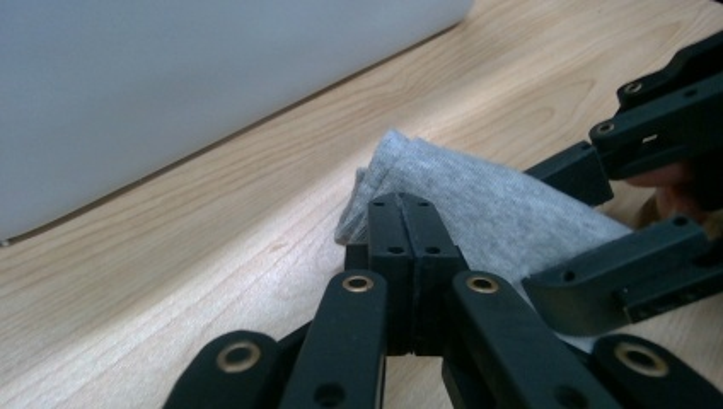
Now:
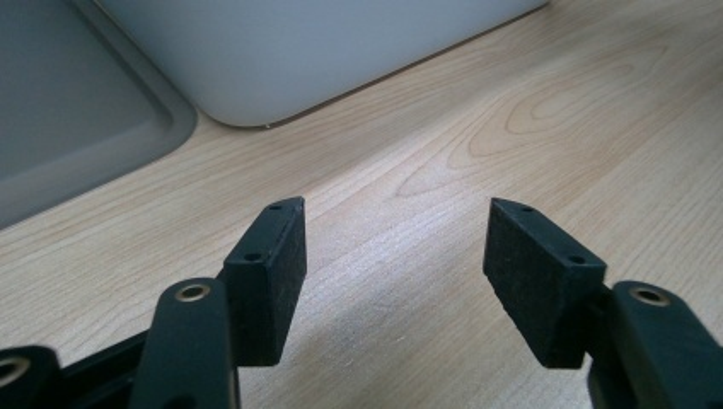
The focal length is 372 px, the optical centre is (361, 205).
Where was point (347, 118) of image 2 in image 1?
[146, 215]
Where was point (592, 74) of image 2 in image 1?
[504, 121]
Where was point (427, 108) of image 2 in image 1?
[271, 189]
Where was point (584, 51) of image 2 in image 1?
[498, 88]
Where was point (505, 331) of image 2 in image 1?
out of view
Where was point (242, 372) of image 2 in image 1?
out of view
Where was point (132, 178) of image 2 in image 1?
out of view
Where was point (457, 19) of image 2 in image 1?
[325, 56]
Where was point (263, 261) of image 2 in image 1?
on the gripper
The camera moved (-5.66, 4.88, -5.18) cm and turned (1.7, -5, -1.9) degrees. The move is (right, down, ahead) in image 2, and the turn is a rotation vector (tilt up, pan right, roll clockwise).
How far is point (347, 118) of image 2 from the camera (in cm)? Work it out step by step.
Match in image 1: (146, 215)
Lens distortion: small
Corrected for the turn = (146, 215) rotated by (-1.7, 5, 1.9) degrees = (187, 219)
Shift in x = 187 - 347 = -160 px
Pixels from centre = 187 - 361 = -174 px
Depth = (focal length * move right - pixels from centre * move ahead) / shift = (372 * (-5.66) - (-174) * (-5.18)) / (-160) = (-2105.52 - 901.32) / (-160) = -3006.84 / (-160) = 18.8 cm
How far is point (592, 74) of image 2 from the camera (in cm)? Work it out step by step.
Match in image 1: (504, 121)
Lens distortion: small
Corrected for the turn = (504, 121) rotated by (-1.7, 5, 1.9) degrees = (544, 135)
Shift in y = 135 - 74 = 61 px
Pixels from centre = 135 - 205 = -70 px
Depth = (focal length * move down - pixels from centre * move ahead) / shift = (372 * 4.88 - (-70) * (-5.18)) / 61 = (1815.36 - 362.6) / 61 = 1452.76 / 61 = 23.8 cm
